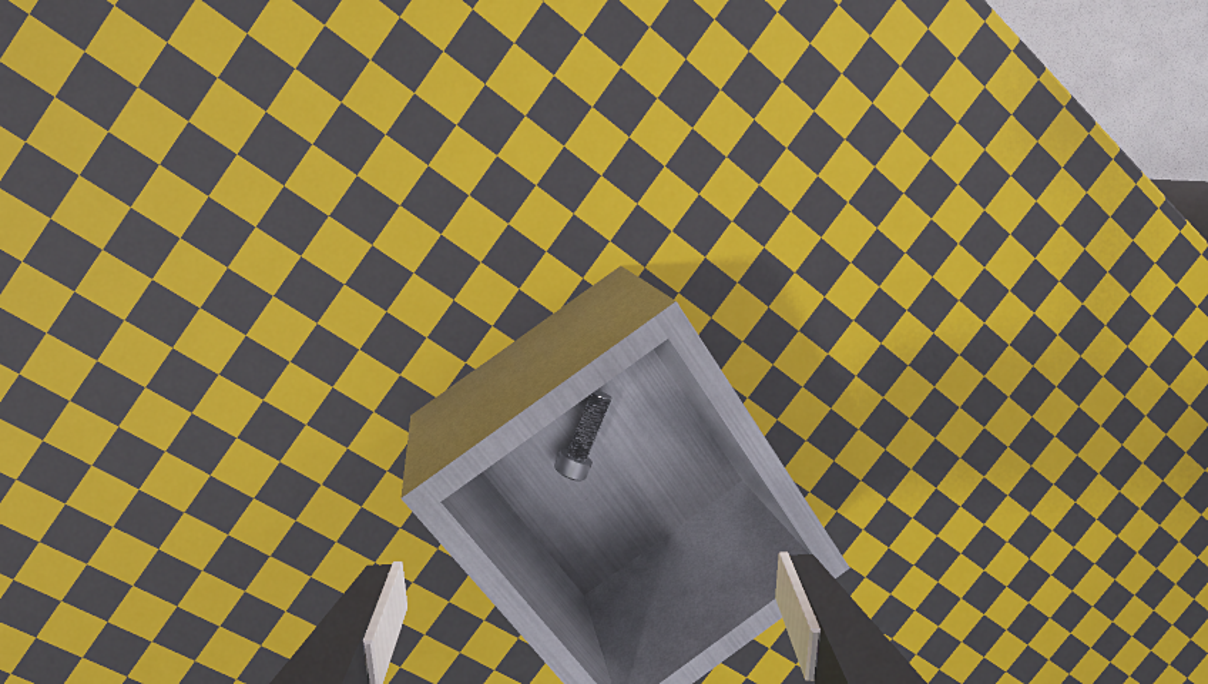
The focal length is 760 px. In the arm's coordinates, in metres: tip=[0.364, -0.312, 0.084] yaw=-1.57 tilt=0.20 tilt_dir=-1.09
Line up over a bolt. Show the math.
Bolt: at (583, 439)
Spot straight below the gripper: (533, 410)
Gap right in the image ~ 0.017 m
Gap up in the image ~ -0.009 m
Image right, in the arm's axes = (cos(yaw), sin(yaw)) = (cos(-1.57), sin(-1.57)) = (0.001, -1.000)
Image up, in the arm's axes = (-sin(yaw), cos(yaw)) = (1.000, 0.001)
Move = gap right * image right + gap up * image up = 0.017 * (0.001, -1.000) + (-0.009) * (1.000, 0.001) = (-0.009, -0.017) m
New position = tip + move = (0.364, -0.312) + (-0.009, -0.017) = (0.355, -0.329) m
Length of the move = sqrt((-0.009)**2 + (-0.017)**2) = 0.019 m
Lined up to begin with (within 0.02 m)? 0.019 < 0.02, so yes
